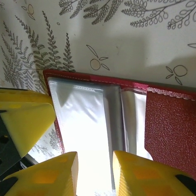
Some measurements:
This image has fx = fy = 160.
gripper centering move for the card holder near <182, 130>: 4 centimeters to the right / 2 centimeters up
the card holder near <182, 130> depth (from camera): 8 centimeters
